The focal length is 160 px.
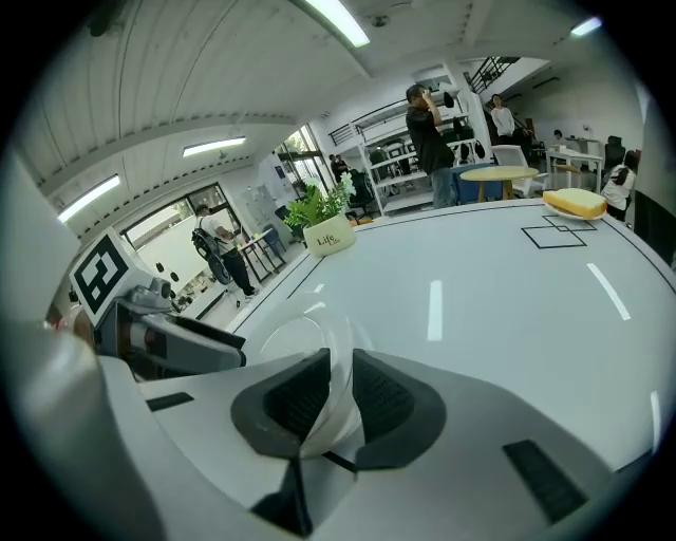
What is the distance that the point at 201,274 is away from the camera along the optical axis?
297.8cm

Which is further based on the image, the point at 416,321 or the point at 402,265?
the point at 402,265

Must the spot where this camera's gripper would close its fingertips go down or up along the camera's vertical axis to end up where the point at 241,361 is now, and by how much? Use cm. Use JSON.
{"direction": "down", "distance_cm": 2.3}

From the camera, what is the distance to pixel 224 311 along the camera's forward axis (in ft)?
8.71

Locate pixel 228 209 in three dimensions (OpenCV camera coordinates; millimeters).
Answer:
(-2928, -1642, 3483)

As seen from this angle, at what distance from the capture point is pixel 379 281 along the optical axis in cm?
22.4

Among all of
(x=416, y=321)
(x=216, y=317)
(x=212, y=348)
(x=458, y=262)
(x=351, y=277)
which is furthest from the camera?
(x=216, y=317)

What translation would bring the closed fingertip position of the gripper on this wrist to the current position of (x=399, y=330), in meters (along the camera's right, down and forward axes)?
(0.065, 0.004, 0.040)

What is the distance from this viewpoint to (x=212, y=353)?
0.10 metres

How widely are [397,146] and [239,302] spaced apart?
394.9 centimetres

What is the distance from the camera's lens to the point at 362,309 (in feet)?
0.63

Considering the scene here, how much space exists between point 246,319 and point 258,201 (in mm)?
4355

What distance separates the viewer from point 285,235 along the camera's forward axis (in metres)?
4.33

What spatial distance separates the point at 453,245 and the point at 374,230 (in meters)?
0.21

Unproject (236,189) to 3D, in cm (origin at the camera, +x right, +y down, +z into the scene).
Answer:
(-274.4, -217.4, 344.0)

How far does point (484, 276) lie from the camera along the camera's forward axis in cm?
14.7

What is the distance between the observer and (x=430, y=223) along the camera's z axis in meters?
0.31

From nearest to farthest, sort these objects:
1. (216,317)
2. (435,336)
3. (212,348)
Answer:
(212,348)
(435,336)
(216,317)

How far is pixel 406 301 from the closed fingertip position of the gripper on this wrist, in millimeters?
107

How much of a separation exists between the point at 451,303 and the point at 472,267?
2.63 inches

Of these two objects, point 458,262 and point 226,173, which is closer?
point 458,262

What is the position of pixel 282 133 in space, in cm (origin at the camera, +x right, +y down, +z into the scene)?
(-137.9, -328.7, 292.0)

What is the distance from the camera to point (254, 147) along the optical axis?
304.7 centimetres

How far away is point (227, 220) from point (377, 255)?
4559mm

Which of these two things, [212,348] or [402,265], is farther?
[402,265]

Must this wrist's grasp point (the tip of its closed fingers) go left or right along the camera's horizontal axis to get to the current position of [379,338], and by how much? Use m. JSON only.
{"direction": "right", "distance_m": 0.046}

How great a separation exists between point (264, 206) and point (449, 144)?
4227 millimetres
